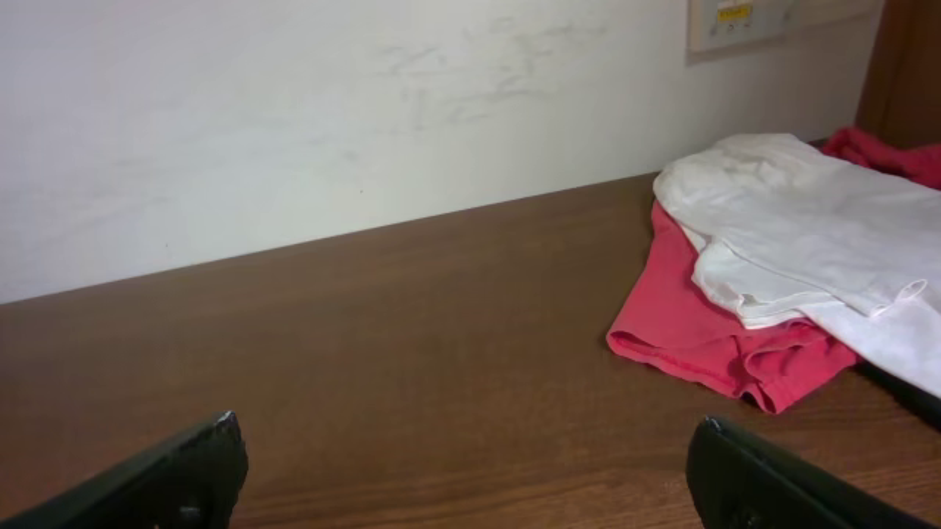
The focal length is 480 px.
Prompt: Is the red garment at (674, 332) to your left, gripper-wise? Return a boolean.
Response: false

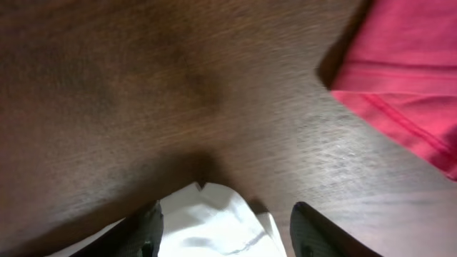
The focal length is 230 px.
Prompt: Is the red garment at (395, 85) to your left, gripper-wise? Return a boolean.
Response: false

